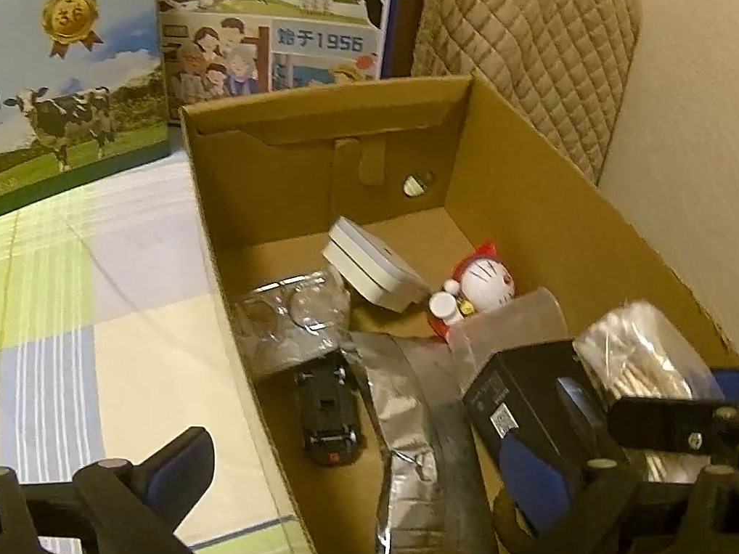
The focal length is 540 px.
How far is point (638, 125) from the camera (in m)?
0.745
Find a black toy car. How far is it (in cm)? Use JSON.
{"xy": [331, 415], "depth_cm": 30.3}
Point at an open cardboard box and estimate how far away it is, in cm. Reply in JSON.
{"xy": [557, 169], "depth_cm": 31.4}
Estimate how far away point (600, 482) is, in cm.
9.0
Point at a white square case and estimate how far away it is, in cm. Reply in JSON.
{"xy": [374, 271], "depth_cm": 33.4}
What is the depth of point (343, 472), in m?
0.300
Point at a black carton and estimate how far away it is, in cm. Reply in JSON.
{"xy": [528, 409], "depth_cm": 27.0}
